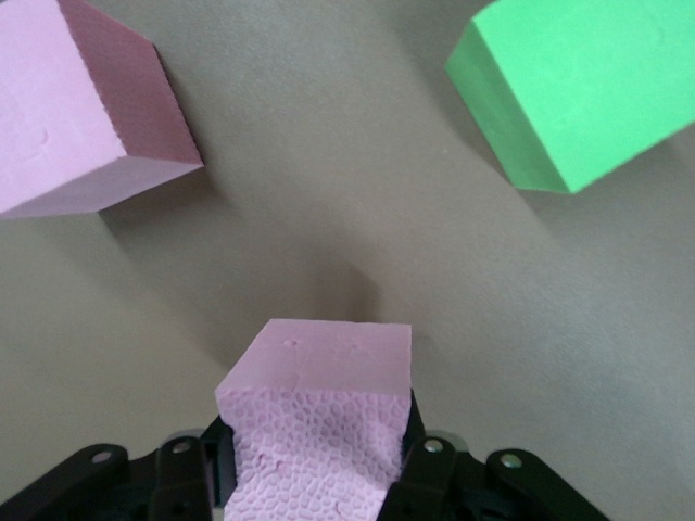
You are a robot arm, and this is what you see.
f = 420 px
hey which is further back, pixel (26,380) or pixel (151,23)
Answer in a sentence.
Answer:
Between pixel (26,380) and pixel (151,23), the more distant from the lens is pixel (26,380).
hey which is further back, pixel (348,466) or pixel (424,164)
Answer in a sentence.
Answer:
Between pixel (348,466) and pixel (424,164), the more distant from the lens is pixel (424,164).
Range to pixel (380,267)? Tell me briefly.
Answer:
The scene depth at pixel (380,267) is 20.1 centimetres.
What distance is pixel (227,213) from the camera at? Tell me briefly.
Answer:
Looking through the camera, pixel (227,213) is about 20.2 centimetres away.
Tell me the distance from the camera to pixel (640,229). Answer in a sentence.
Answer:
As far as I can tell, pixel (640,229) is 18.7 centimetres from the camera.
